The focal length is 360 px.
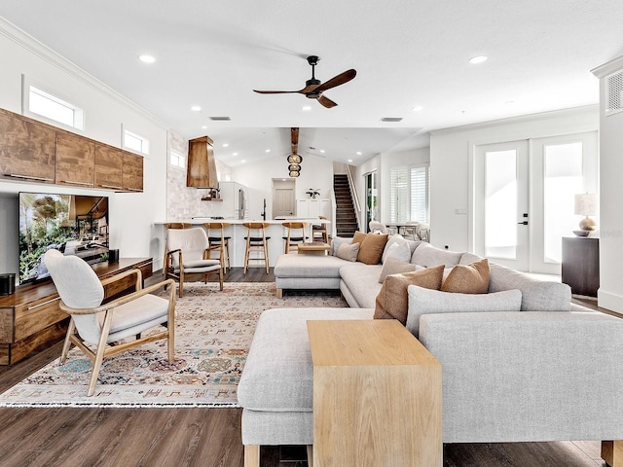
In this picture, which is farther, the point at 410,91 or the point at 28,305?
the point at 410,91

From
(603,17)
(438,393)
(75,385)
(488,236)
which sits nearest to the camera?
(438,393)

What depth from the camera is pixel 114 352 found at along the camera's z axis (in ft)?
7.58

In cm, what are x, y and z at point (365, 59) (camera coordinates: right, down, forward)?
(58, -187, 384)

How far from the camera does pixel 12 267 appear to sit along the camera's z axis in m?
3.27

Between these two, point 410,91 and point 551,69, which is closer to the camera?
point 551,69

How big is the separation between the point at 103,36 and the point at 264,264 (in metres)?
4.91

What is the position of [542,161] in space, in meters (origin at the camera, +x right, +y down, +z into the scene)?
(3.97, -1.25, 6.12)

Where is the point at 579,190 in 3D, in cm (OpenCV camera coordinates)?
(437, -71, 581)

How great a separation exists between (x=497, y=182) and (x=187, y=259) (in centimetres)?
565

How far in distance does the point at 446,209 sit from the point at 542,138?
202 centimetres

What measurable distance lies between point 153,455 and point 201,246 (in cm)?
391

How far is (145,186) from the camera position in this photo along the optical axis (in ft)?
19.8

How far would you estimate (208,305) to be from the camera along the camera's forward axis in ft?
14.1

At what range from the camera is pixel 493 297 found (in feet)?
5.65

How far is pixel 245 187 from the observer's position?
12.2 meters

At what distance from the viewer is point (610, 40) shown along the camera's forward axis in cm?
340

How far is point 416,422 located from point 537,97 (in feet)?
17.8

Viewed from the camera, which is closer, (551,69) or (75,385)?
(75,385)

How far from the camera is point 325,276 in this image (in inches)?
180

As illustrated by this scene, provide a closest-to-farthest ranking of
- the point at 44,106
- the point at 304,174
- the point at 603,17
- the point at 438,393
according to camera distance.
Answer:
the point at 438,393
the point at 603,17
the point at 44,106
the point at 304,174

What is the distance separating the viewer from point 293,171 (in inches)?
417

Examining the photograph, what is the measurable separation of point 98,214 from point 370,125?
4836 millimetres
